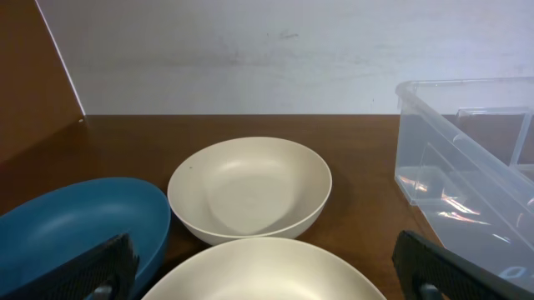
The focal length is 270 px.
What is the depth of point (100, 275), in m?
0.07
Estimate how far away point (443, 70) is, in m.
0.54
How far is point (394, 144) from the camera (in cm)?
48.8
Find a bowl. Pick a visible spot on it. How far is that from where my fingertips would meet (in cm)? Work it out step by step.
Where the fingertips would meet: pixel (265, 246), depth: about 9.5 cm
Bowl: pixel (251, 184), depth: about 40.0 cm
Ahead = object depth - fingertip depth = 40.0 - 9.5 = 30.5 cm
Right of the fingertips: about -2.3 cm
Down from the fingertips: about 1.6 cm
Distance = sqrt(ahead^2 + right^2 + down^2) = sqrt(30.5^2 + (-2.3)^2 + 1.6^2) = 30.6 cm
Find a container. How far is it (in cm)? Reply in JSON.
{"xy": [464, 166], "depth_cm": 23.6}
